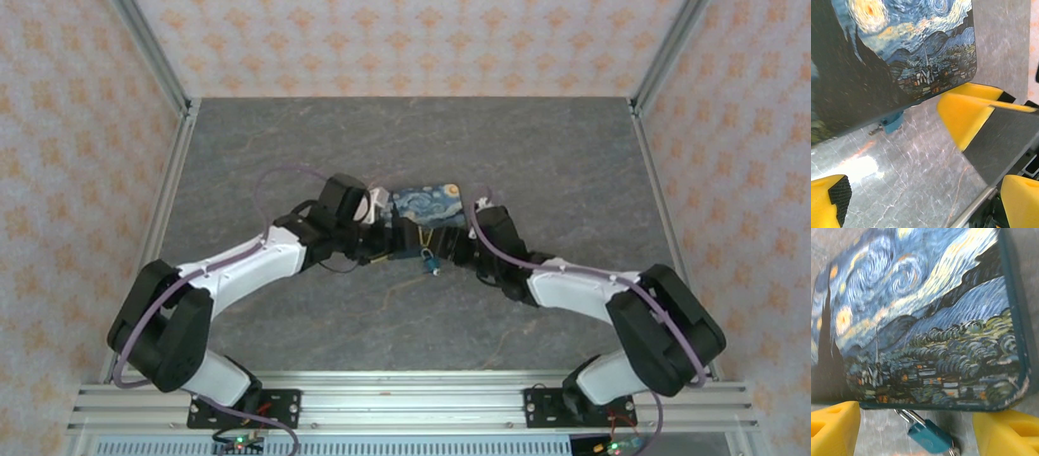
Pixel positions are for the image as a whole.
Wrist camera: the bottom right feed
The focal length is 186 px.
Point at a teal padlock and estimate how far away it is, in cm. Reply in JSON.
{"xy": [926, 437], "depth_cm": 13.1}
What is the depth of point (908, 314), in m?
0.098
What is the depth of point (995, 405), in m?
0.064
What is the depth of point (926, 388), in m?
0.082
